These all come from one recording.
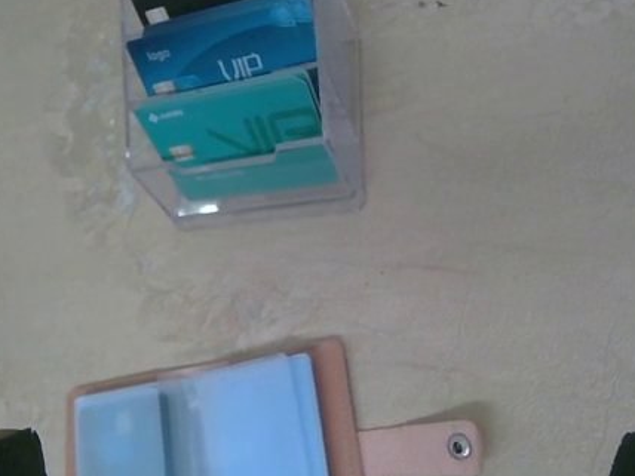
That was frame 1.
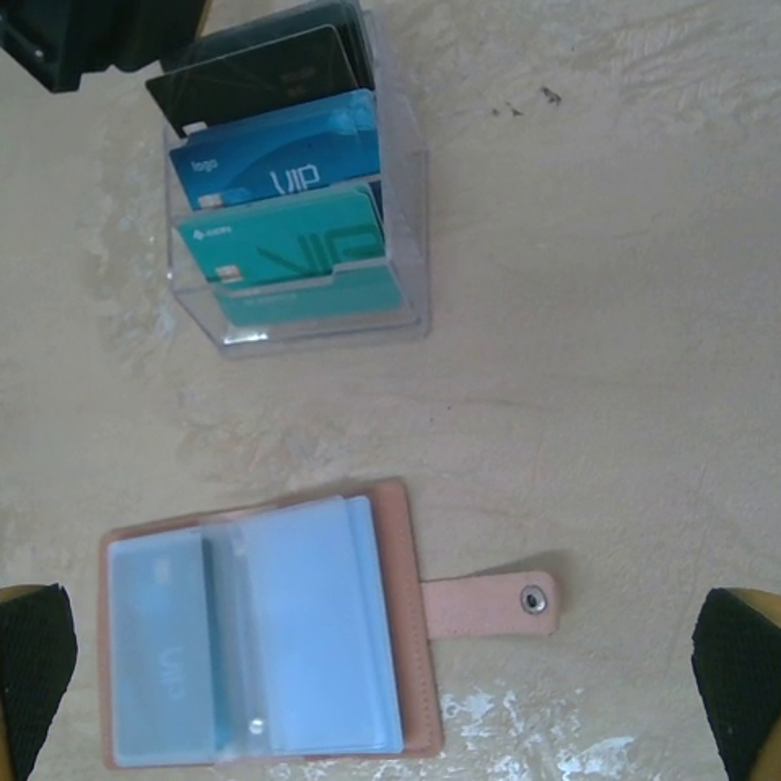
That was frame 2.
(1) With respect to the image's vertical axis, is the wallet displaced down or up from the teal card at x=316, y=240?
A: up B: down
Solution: B
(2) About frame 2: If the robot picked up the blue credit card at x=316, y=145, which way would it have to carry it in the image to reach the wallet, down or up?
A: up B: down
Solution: B
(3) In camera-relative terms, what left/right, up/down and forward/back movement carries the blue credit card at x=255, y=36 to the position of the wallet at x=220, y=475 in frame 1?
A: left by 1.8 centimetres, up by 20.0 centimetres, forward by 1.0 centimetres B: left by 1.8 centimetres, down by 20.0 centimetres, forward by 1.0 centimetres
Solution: B
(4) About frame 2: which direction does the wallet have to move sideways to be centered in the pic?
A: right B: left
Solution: A
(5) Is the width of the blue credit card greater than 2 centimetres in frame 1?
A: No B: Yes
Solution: B
